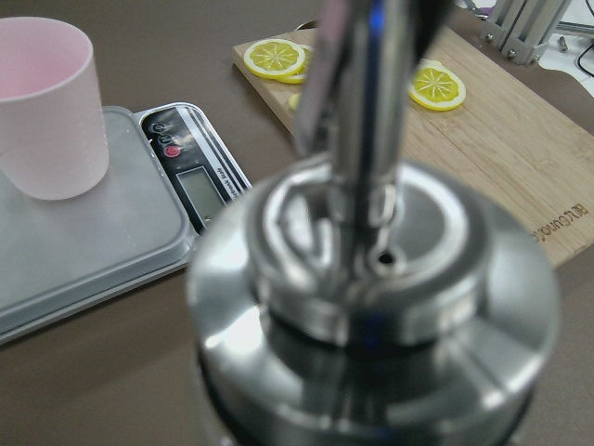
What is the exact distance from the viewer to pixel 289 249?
0.10 m

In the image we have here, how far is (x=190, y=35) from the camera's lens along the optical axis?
45.7 centimetres

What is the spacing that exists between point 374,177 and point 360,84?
0.02 meters

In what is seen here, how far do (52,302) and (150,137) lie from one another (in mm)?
147

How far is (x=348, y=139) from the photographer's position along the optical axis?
0.09 meters

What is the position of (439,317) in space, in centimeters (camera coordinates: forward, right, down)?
(9.2, 3.0, 2.0)

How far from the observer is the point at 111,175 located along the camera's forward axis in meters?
0.29

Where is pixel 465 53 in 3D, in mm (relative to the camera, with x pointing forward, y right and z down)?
(452, 176, -177)

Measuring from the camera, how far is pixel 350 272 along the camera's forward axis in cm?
9.6

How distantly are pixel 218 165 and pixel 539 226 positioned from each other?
0.24 meters

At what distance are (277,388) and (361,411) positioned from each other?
0.02 meters

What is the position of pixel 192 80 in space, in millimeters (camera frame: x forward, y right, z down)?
(413, -101, -136)

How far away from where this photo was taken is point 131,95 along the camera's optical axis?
39.1 centimetres

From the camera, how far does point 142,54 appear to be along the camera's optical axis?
43.0 centimetres

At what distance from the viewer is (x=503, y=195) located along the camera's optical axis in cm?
33.7

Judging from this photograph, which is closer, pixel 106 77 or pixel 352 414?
pixel 352 414

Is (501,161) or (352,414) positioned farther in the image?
(501,161)

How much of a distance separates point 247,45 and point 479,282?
0.39 metres

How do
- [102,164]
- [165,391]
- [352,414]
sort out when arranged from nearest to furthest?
[352,414] → [165,391] → [102,164]

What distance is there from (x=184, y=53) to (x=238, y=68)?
0.06 m

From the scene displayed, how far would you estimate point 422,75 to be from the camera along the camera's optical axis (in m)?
0.41

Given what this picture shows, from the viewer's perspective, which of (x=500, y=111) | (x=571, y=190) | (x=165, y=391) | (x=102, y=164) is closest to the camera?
(x=165, y=391)

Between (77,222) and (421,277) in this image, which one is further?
(77,222)
